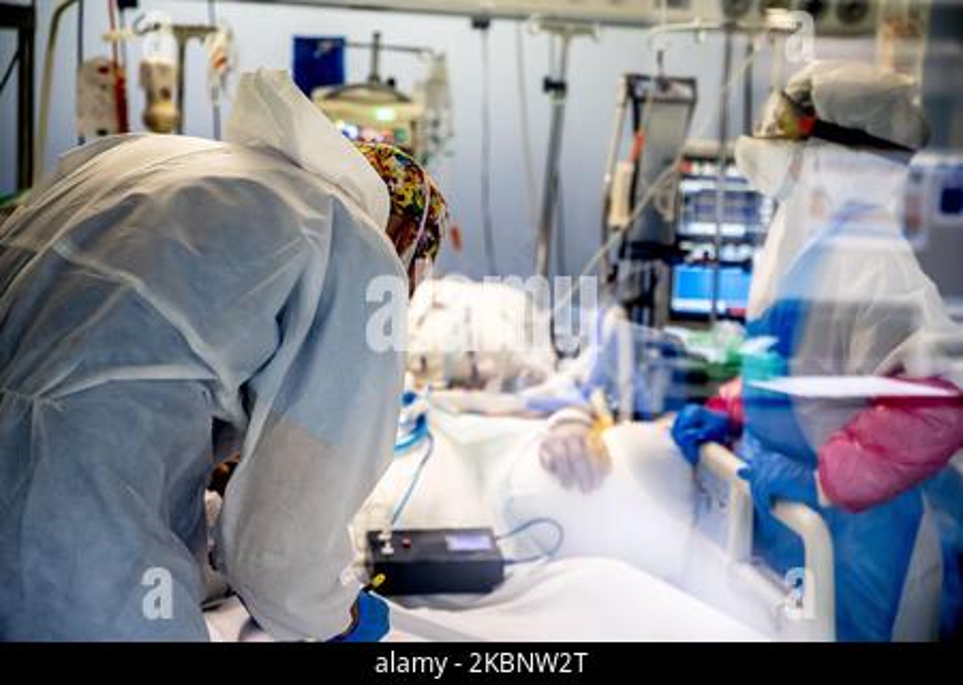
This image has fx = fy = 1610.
viewer distance to the colorful floral head cap @ (409, 200)	243 centimeters
viewer distance to the medical cable @ (647, 195)	376 centimeters
viewer distance to the white medical cap @ (863, 101)	278 centimeters
viewer distance to the blue glove @ (780, 480)	299 centimeters
viewer distance to the spot at pixel (298, 437)	220 centimeters
viewer distance to the black medical device @ (705, 240)	351 centimeters
range delta the spot at pixel (884, 497) minus the spot at pixel (9, 566)	69 centimeters
the spot at pixel (829, 457) z-depth	284 centimeters
